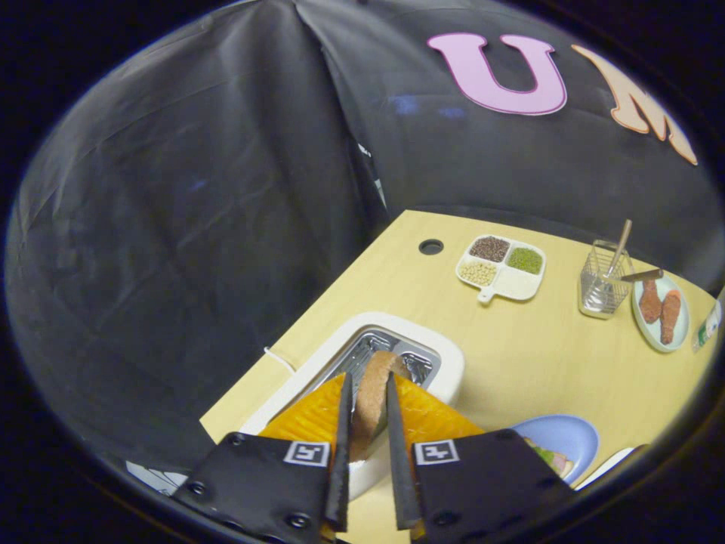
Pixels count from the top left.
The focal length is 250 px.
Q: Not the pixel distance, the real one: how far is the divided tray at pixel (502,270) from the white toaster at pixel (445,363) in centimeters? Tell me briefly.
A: About 31.7 centimeters apart.
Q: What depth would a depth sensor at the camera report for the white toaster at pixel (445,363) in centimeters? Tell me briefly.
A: Close to 16.2 centimeters.
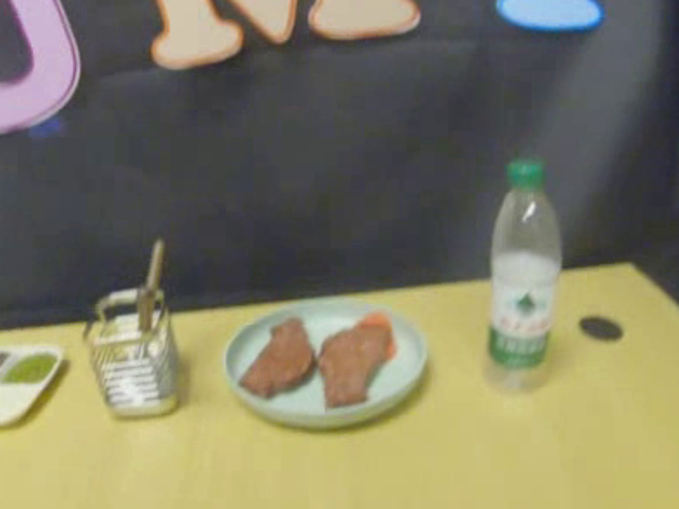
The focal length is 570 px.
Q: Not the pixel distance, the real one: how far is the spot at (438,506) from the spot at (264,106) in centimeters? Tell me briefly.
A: About 57.4 centimeters apart.
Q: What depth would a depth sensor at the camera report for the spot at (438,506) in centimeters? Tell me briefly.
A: Close to 40.1 centimeters.
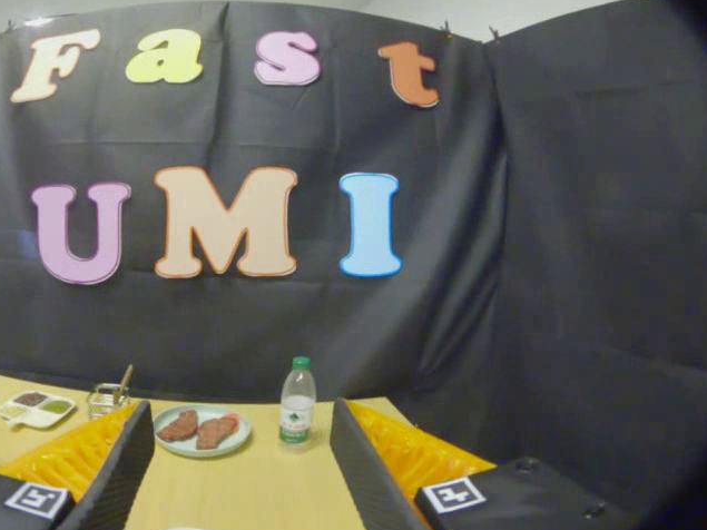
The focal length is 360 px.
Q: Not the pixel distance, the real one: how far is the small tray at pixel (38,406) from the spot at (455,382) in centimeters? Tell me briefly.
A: About 111.6 centimeters apart.
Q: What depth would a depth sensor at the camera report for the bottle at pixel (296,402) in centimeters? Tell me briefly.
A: Close to 60.2 centimeters.
